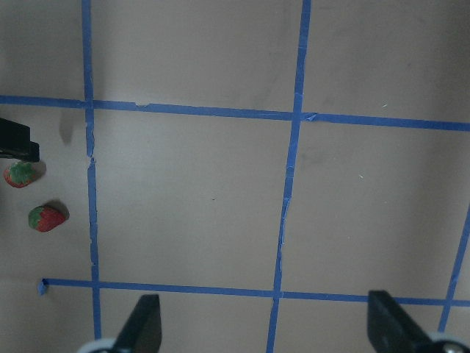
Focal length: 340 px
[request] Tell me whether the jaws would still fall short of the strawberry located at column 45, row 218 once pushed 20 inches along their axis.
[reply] no
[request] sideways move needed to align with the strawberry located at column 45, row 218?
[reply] The left-right offset of the strawberry located at column 45, row 218 with respect to the end effector is 9.5 inches to the left.
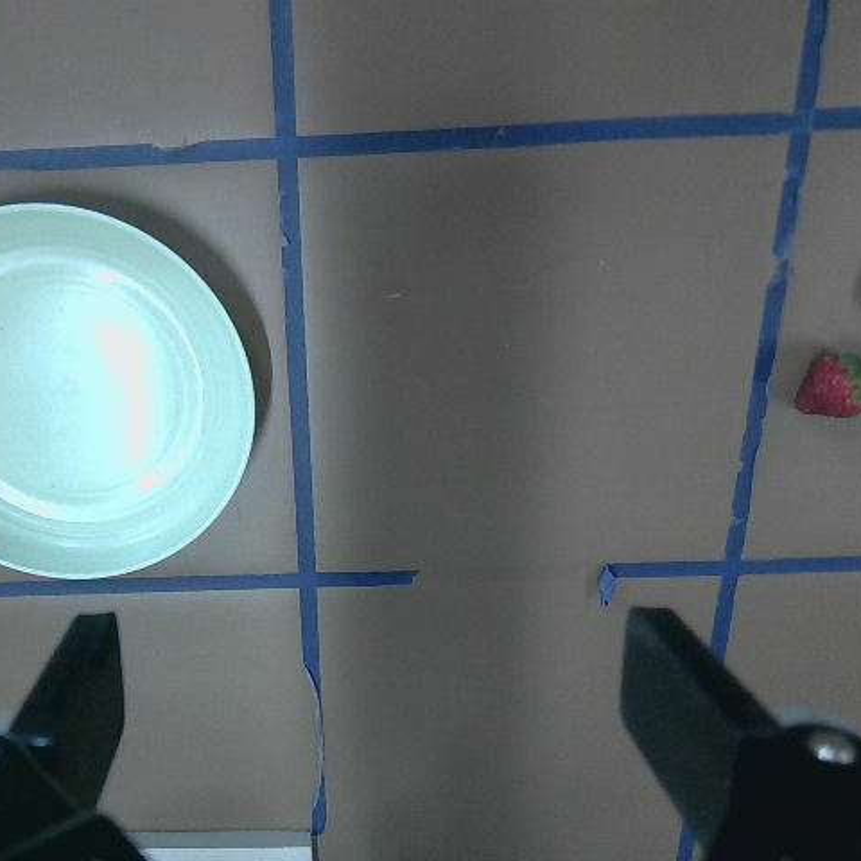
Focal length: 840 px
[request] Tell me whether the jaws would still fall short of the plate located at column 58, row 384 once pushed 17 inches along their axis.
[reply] no
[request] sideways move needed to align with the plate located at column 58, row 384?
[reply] The left-right offset of the plate located at column 58, row 384 with respect to the end effector is 5.8 inches to the left.
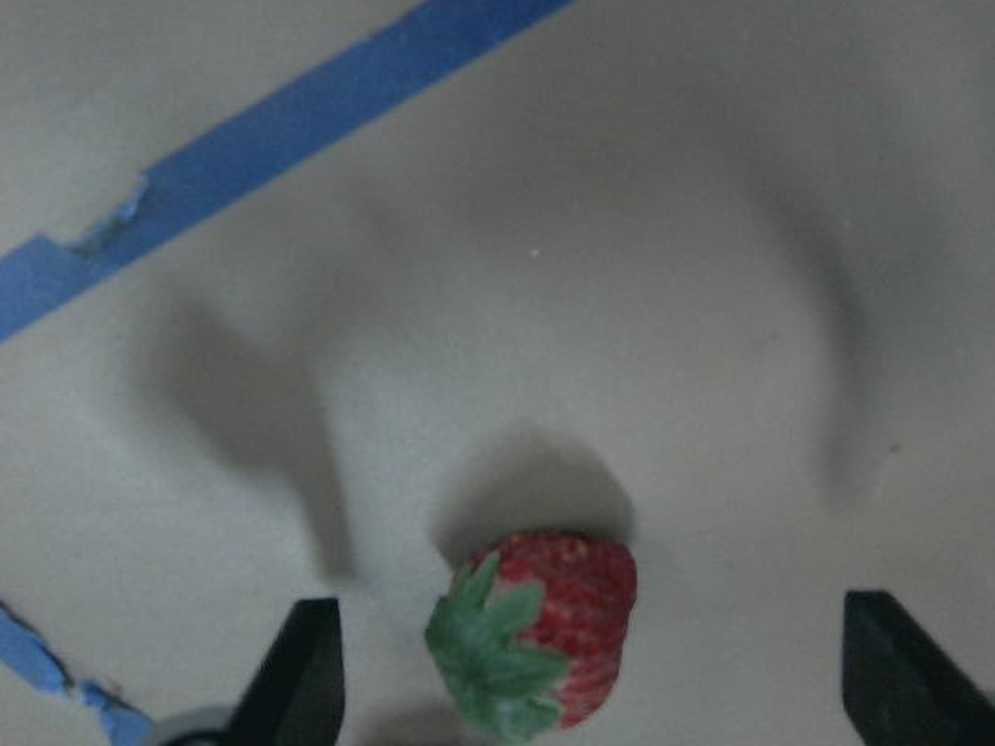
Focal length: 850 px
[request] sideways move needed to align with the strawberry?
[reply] The left-right offset of the strawberry with respect to the end effector is 0.4 inches to the left.
